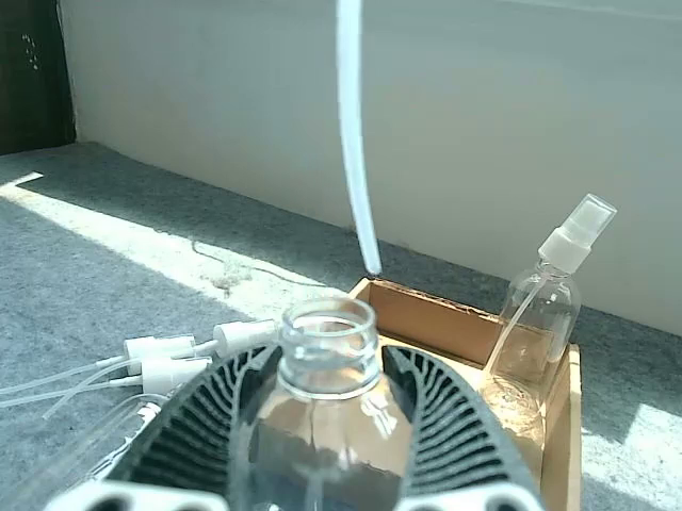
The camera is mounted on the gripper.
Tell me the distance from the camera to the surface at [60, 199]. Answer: The surface at [60, 199] is at a depth of 0.520 m.
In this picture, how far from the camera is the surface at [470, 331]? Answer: The distance from the camera to the surface at [470, 331] is 0.343 m.
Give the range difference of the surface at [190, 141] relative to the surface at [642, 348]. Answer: Seen from the camera, the surface at [190, 141] lies further off than the surface at [642, 348] by about 0.211 m.
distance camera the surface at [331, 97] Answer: The surface at [331, 97] appears at a camera distance of 0.490 m.
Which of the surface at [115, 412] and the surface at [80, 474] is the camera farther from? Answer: Seen from the camera, of the surface at [115, 412] and the surface at [80, 474] the further one is the surface at [115, 412].
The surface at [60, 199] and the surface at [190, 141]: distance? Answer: A string stretched from the surface at [60, 199] to the surface at [190, 141] would measure 0.163 m.
